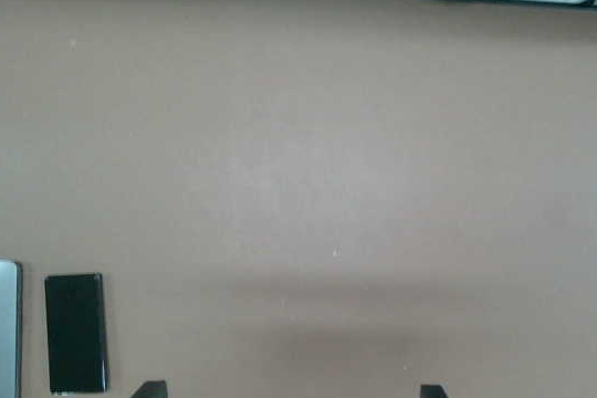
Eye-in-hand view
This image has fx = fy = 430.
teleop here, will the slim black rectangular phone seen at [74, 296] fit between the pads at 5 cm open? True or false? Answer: False.
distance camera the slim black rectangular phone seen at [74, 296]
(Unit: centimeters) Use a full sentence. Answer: The slim black rectangular phone seen at [74, 296] lies at roughly 55.7 cm from the camera.
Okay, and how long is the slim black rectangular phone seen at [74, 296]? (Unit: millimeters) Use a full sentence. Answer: The estimated length of the slim black rectangular phone seen at [74, 296] is 156 mm.
